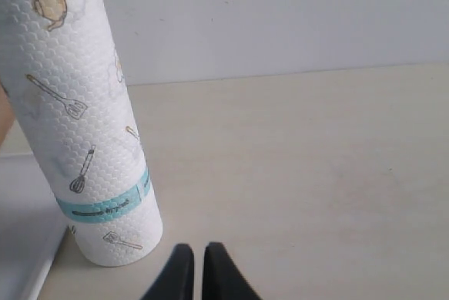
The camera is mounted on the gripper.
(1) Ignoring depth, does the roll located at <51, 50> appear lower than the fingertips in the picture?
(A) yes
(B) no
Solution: B
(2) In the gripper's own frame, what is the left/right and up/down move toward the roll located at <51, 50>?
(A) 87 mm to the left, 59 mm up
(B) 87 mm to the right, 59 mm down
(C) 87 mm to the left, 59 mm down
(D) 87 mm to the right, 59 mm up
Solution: A
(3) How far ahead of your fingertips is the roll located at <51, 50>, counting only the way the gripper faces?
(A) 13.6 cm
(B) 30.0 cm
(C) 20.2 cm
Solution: A
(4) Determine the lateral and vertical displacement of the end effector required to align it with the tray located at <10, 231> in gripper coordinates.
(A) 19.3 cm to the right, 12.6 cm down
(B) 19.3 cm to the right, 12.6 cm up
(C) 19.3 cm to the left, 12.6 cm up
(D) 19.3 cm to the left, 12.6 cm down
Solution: D
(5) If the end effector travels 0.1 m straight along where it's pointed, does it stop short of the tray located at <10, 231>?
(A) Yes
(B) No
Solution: A
